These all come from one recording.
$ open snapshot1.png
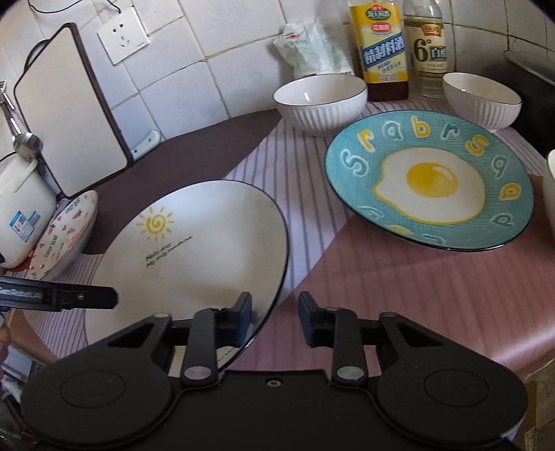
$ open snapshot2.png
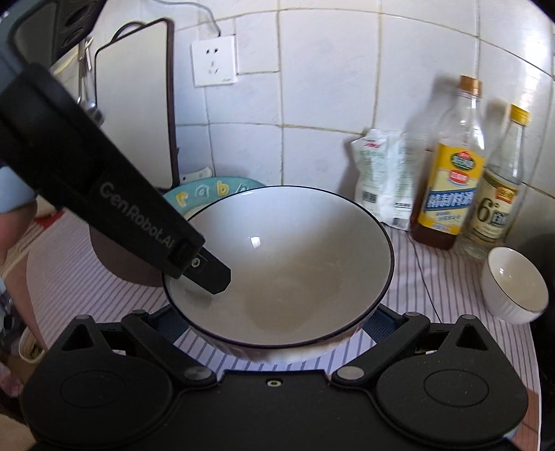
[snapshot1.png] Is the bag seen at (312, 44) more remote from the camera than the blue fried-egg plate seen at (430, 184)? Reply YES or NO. YES
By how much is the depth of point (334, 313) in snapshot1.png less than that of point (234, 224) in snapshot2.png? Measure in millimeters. 66 millimetres
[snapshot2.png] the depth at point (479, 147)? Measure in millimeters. 246 millimetres
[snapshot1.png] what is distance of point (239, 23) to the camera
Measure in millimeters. 305 millimetres
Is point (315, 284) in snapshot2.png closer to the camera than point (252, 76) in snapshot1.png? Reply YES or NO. YES
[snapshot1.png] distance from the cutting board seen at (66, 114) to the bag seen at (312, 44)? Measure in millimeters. 496 millimetres
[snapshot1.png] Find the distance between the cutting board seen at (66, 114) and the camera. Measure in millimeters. 363 millimetres
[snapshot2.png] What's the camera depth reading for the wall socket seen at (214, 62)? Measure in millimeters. 351 millimetres
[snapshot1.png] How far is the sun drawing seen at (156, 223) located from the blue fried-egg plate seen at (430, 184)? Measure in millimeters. 270 millimetres
